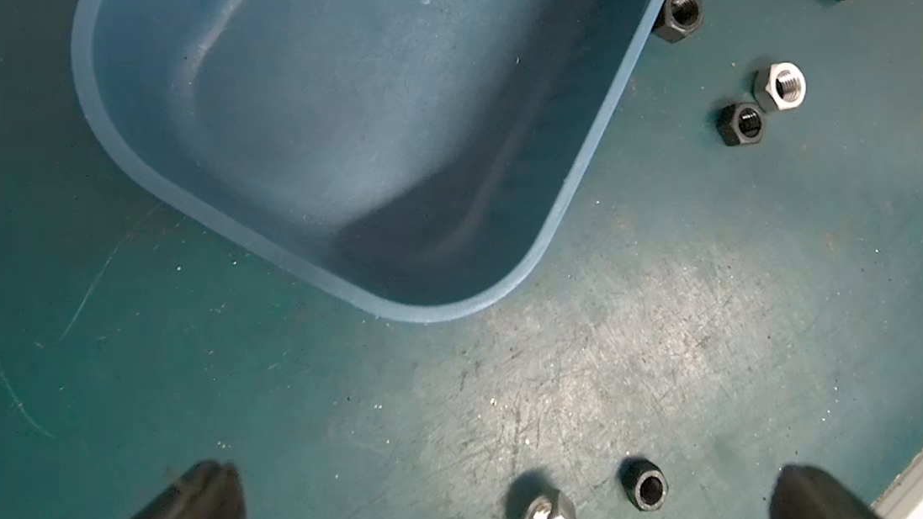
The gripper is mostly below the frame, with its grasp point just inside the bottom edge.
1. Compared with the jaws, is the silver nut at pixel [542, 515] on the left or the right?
right
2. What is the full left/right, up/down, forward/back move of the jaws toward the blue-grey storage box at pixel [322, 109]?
left: 0.079 m, up: 0.004 m, forward: 0.165 m
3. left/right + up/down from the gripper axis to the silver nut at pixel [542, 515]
right: 0.015 m, down: 0.149 m
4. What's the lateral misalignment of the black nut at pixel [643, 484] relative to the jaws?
right: 0.065 m
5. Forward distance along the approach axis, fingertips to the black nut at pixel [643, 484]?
about 0.119 m
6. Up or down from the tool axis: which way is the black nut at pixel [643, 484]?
down
